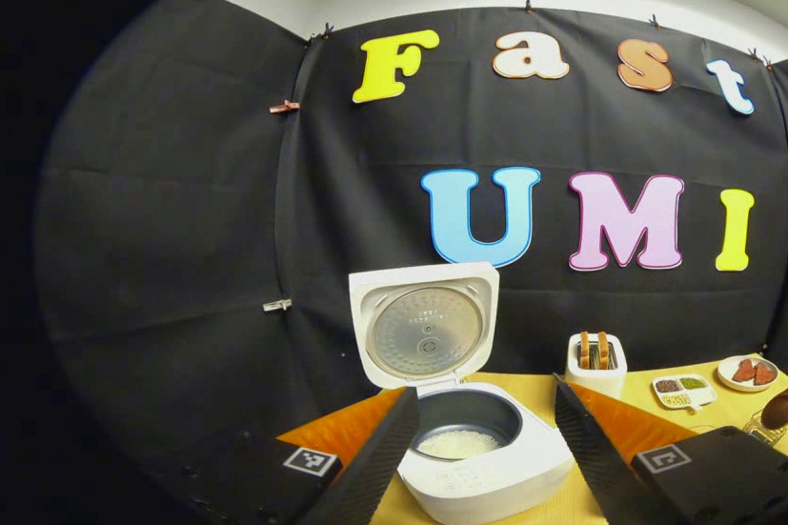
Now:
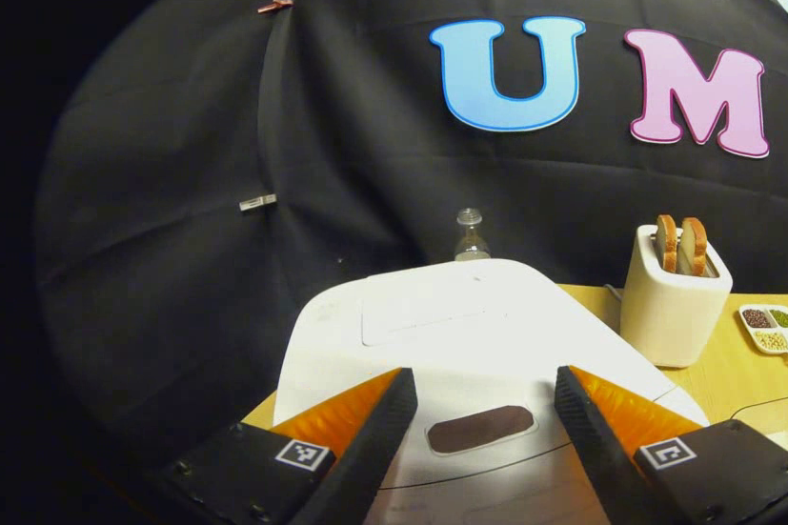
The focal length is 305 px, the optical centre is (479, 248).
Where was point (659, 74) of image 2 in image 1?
[593, 214]
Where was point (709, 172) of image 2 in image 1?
[630, 286]
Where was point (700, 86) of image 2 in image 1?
[626, 218]
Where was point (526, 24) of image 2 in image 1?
[495, 174]
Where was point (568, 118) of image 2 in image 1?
[522, 258]
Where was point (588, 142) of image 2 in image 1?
[537, 273]
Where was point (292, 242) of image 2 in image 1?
[306, 340]
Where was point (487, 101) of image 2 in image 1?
[464, 245]
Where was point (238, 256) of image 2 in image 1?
[259, 345]
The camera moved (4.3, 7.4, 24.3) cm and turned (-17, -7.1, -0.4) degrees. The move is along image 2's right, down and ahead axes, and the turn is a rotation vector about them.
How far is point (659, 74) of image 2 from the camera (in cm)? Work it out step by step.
In image 1: (593, 214)
Lens distortion: too large to triangulate
Estimated depth ≈ 43.1 cm
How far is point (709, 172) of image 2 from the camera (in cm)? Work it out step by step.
In image 1: (630, 286)
Lens distortion: too large to triangulate
Estimated depth ≈ 48.7 cm
